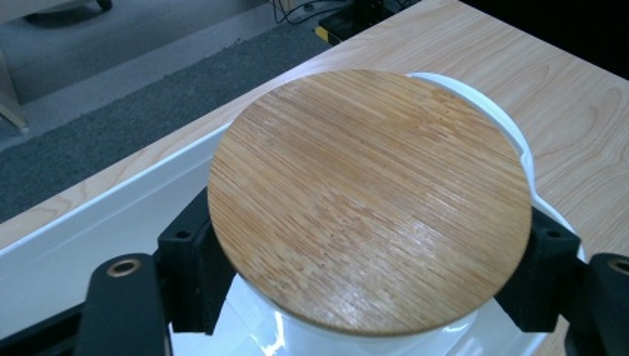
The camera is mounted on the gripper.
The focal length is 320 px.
Q1. How far should the jaws open to grab the round bamboo lid?
A1. roughly 6.9 centimeters

